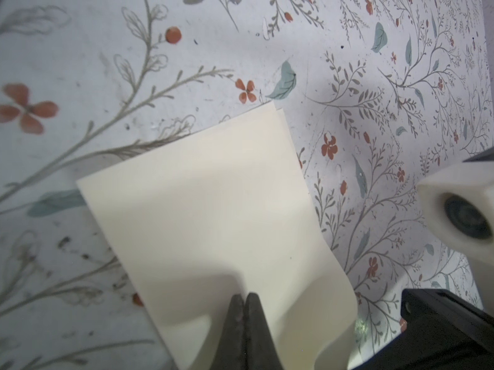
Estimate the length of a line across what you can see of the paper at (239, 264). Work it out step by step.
True size ≈ 10.0 cm
Edges: (144, 303), (320, 232)
Apparent size = sqrt((320 - 144)^2 + (303 - 232)^2) = 190 px
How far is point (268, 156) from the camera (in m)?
0.112
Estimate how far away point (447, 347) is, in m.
0.092
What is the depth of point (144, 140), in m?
0.081
